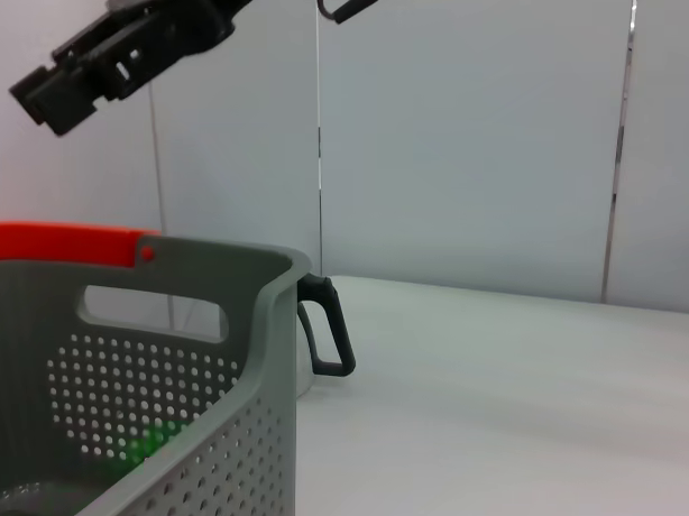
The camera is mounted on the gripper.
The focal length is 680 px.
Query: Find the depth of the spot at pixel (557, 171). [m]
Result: around 0.85 meters
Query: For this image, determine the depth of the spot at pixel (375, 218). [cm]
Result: around 96 centimeters
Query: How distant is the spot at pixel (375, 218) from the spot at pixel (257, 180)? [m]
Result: around 0.17 meters
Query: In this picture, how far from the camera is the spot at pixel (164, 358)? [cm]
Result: around 43 centimeters
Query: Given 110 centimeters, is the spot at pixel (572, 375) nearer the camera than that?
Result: yes
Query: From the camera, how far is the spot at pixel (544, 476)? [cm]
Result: around 49 centimeters
